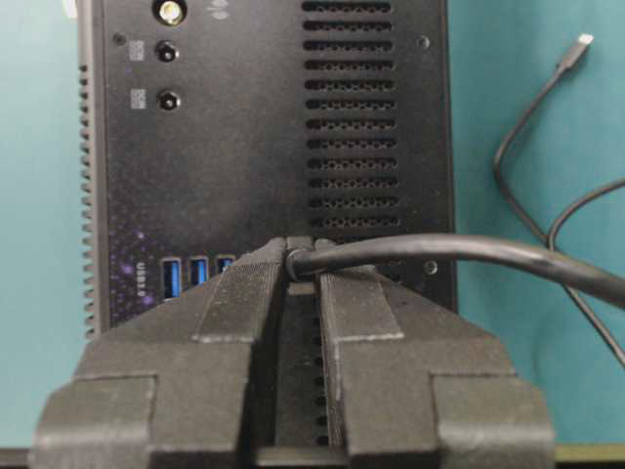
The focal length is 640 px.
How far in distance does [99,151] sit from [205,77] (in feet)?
0.124

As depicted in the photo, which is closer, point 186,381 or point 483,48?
point 186,381

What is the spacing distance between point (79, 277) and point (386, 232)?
0.210 m

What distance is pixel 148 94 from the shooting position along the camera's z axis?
185 millimetres

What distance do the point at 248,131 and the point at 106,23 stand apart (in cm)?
5.1

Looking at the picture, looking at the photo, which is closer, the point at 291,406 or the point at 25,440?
the point at 291,406

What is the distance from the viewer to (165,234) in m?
0.186

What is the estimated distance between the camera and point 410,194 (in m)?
0.197

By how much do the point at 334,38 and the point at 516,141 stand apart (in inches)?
9.07

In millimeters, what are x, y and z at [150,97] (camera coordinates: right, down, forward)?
(-46, -43, 185)

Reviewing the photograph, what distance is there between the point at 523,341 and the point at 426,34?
249mm

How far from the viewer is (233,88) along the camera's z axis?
188 mm

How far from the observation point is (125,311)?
0.185 metres

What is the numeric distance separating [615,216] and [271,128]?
0.967 feet

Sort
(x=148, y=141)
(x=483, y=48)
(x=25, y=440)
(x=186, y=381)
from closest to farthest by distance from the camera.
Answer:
1. (x=186, y=381)
2. (x=148, y=141)
3. (x=25, y=440)
4. (x=483, y=48)

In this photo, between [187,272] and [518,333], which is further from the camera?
[518,333]

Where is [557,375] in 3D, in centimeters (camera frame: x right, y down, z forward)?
(15.4, 8.2, 39.4)

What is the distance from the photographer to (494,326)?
38.8 cm

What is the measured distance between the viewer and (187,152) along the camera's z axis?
7.34 inches

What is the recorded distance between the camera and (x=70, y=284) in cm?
34.3

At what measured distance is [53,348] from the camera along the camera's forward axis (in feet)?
1.121

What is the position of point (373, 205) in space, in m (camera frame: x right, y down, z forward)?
(0.020, -0.012, 0.198)

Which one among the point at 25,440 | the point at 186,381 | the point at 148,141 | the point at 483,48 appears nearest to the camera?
the point at 186,381
